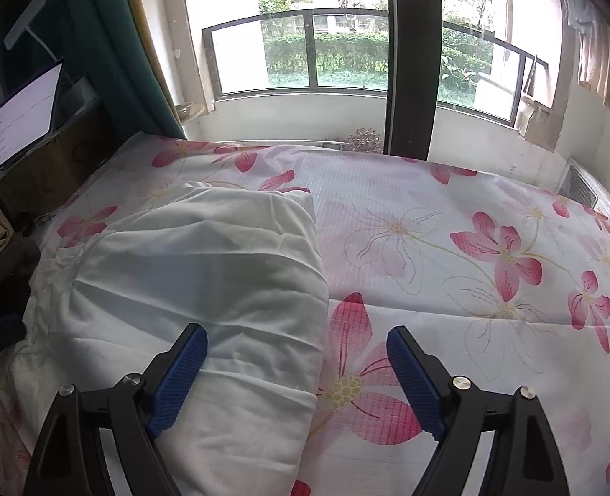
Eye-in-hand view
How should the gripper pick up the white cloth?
Pinch a fold of the cloth gently and lift it slowly so it doesn't snag or slip.
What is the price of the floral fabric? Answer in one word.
Unknown
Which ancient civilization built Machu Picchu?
The Inca
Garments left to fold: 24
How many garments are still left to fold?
24 garments
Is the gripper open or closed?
The gripper is open, with a wide gap between its two fingers.
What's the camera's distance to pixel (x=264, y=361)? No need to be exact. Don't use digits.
Ten centimetres.
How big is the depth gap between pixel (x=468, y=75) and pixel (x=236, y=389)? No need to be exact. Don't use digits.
One hundred ten centimetres.
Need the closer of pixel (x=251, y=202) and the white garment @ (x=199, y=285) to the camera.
The white garment @ (x=199, y=285).
